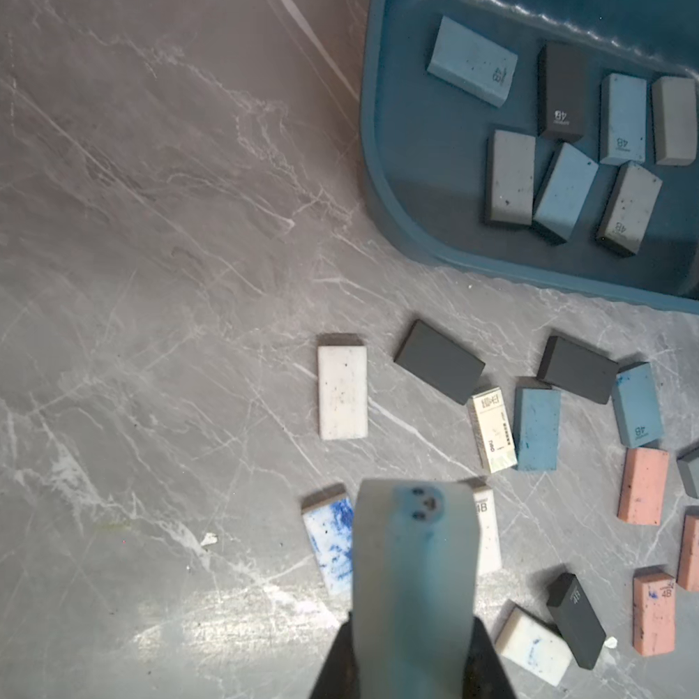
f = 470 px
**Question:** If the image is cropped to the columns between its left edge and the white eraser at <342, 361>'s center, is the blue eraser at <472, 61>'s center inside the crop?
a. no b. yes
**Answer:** a.

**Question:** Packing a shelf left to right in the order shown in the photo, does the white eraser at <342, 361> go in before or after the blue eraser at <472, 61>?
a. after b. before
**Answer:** b.

